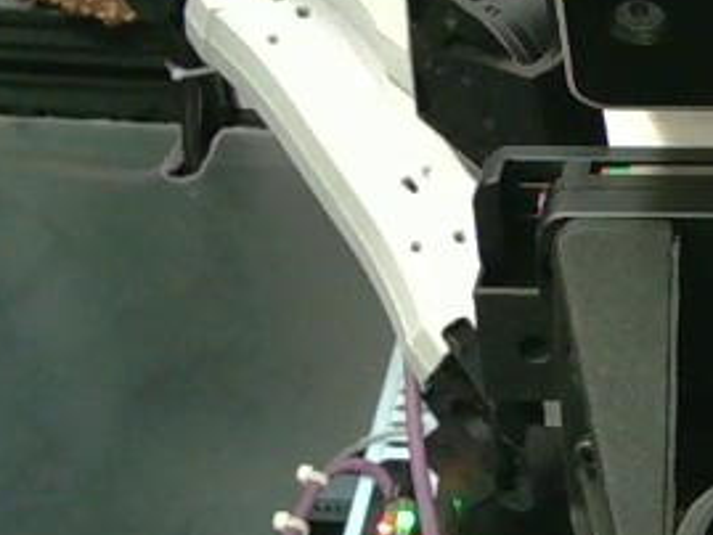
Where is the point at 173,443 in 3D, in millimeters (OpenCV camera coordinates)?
(-88, 88, 630)

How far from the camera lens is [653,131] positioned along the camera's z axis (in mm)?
207

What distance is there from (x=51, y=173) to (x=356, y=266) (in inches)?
8.88

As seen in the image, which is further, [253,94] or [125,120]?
[125,120]

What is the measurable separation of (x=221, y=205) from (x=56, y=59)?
0.734ft

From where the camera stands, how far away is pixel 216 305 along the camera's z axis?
2.292 feet

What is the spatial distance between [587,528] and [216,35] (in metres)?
0.371

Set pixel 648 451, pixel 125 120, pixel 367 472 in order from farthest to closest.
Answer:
pixel 125 120
pixel 367 472
pixel 648 451

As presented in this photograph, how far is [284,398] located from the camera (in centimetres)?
64.1

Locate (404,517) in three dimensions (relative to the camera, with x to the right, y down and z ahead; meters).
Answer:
(0.026, 0.118, 0.568)

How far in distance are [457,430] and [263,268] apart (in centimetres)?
27.5

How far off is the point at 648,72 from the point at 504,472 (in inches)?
11.76

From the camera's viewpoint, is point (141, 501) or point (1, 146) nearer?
point (141, 501)

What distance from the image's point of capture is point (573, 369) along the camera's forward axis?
18.0 centimetres

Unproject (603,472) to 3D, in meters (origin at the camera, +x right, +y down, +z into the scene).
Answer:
(0.036, 0.030, 0.168)

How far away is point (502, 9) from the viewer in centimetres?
31.3

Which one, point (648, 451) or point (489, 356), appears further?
point (489, 356)

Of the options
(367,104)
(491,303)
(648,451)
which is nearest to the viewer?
(648,451)

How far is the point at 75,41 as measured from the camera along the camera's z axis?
914 mm

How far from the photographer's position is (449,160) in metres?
0.470

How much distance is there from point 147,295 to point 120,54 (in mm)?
260

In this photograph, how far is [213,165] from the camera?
2.599ft

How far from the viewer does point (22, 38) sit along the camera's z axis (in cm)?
92.5
